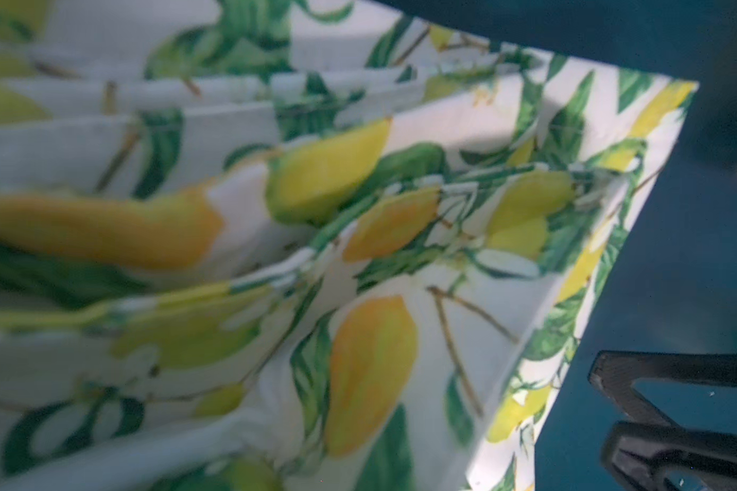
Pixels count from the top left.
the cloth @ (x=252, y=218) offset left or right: Left: 0.02 m
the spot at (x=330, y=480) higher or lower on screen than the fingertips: Lower
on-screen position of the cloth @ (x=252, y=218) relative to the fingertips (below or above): Above
